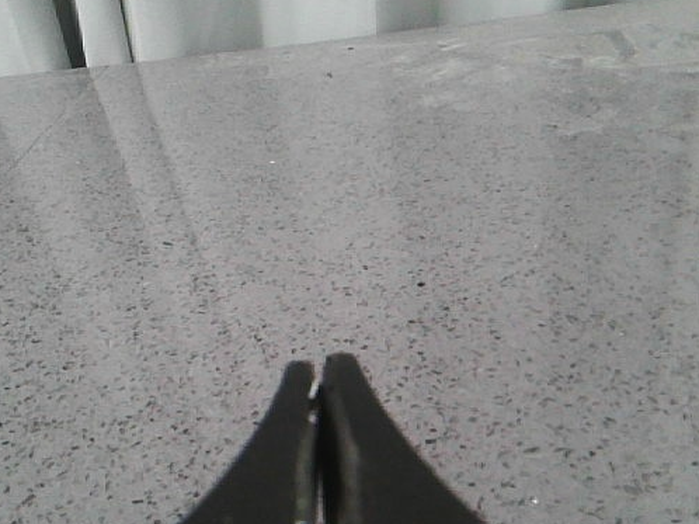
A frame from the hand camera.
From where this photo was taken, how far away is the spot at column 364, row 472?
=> roughly 8.0 cm
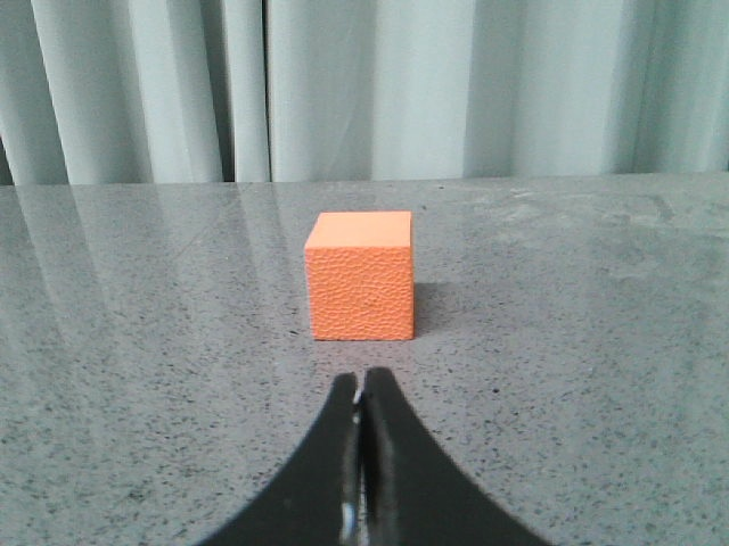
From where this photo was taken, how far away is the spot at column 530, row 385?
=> roughly 28.3 cm
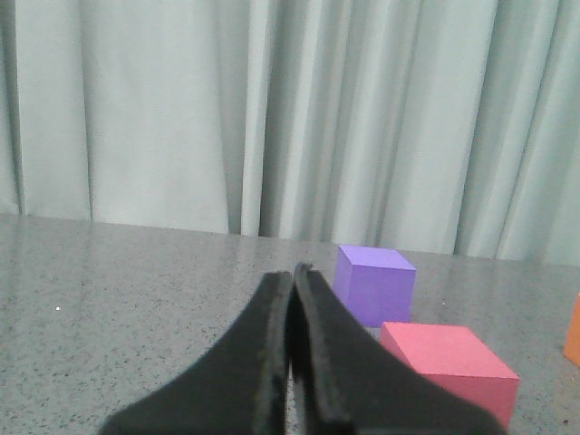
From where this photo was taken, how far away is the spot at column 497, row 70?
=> roughly 66.8 cm
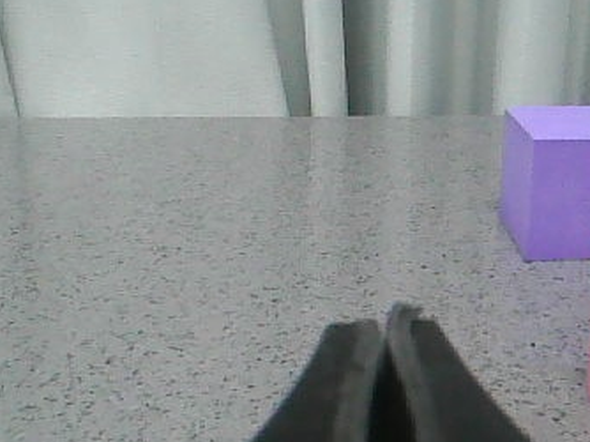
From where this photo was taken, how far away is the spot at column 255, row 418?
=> roughly 29.1 cm
